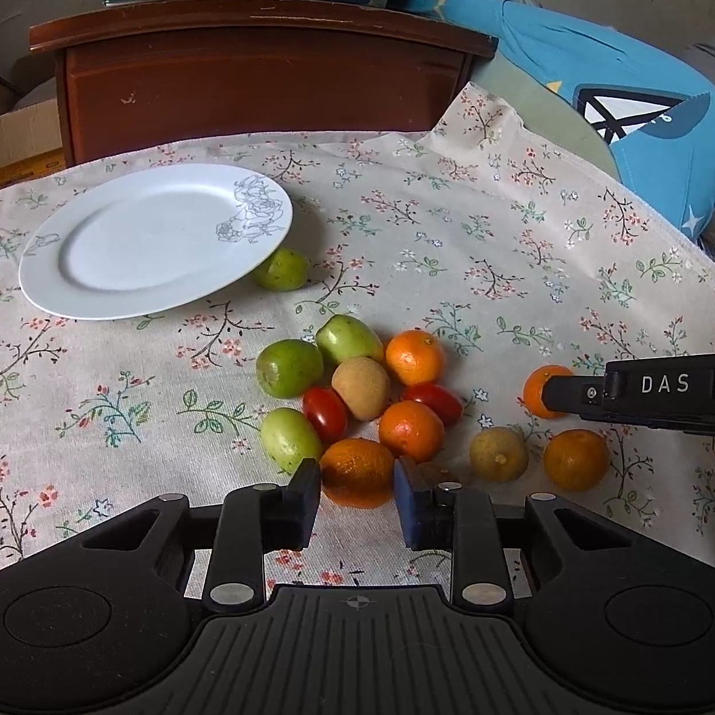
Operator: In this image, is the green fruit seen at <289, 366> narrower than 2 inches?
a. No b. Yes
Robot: b.
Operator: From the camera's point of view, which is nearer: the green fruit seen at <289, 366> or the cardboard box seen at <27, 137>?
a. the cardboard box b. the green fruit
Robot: b.
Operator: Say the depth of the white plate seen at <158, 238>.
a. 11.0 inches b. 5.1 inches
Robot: a.
